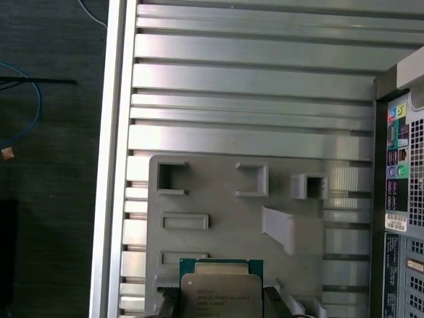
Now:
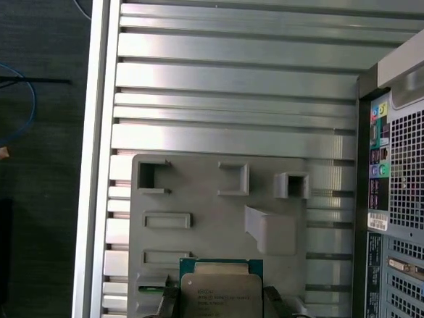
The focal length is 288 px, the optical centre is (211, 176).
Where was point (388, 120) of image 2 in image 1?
[406, 121]
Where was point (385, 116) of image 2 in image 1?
[403, 118]
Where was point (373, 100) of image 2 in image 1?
[390, 101]
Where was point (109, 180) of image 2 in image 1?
[126, 181]
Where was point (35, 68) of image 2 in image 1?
[40, 68]
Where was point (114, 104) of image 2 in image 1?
[131, 105]
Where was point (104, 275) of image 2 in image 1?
[121, 276]
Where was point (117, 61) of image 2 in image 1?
[134, 62]
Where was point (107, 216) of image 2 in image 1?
[124, 217]
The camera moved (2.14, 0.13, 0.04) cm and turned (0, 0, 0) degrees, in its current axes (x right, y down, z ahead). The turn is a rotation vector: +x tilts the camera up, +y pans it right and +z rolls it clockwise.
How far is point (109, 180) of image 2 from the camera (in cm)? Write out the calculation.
Same point in image 1: (126, 181)
Lens distortion: small
Without the rotation = (126, 181) rotated by (0, 0, 0) degrees = (126, 181)
Shift in x = 126 - 109 = 17 px
Pixels from centre = 126 - 211 = -85 px
Depth = (focal length · move right - pixels from centre · move ahead) / shift = (288 · 2.14 - (-85) · 0.04) / 17 = (616.32 - (-3.4)) / 17 = 619.72 / 17 = 36.5 cm
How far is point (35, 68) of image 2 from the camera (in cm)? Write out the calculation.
Same point in image 1: (40, 68)
Lens distortion: small
Without the rotation = (40, 68) rotated by (0, 0, 0) degrees = (40, 68)
Shift in x = 40 - 35 = 5 px, too small to triangulate
Depth ≈ 120.6 cm
